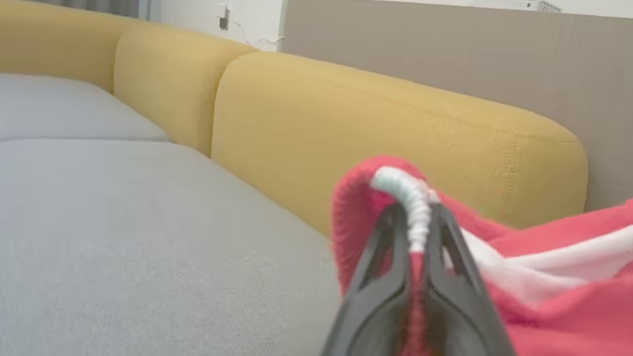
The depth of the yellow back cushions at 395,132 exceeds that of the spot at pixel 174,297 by 22 cm.
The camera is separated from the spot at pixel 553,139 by 73 cm.
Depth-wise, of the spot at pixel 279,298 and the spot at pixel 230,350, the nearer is the spot at pixel 230,350.
